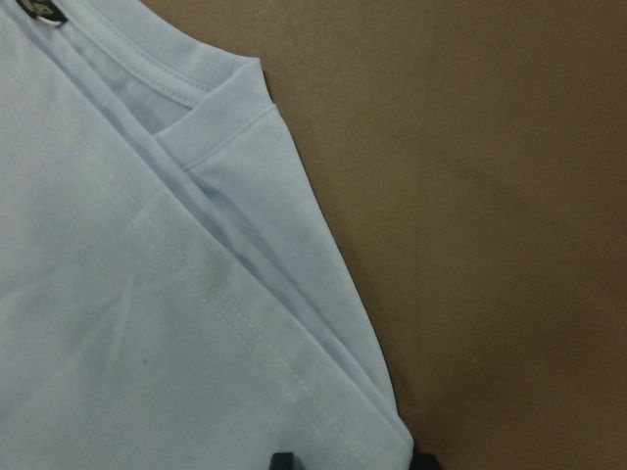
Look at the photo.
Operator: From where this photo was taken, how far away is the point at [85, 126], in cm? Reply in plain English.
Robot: Along the camera's viewing axis, the point at [85, 126] is 17.8 centimeters out.
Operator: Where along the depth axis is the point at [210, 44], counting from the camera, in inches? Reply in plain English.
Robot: The estimated depth of the point at [210, 44] from the camera is 6.8 inches.
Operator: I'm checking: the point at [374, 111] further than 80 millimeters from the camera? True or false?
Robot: true
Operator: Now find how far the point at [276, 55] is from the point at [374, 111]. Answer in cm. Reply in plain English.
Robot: The straight-line distance between the point at [374, 111] and the point at [276, 55] is 4.3 centimeters.
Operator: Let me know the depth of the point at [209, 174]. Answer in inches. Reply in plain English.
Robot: From where the picture was taken, the point at [209, 174] is about 6.6 inches away.
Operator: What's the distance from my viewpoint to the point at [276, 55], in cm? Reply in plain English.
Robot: The point at [276, 55] lies at roughly 16.8 centimeters from the camera.
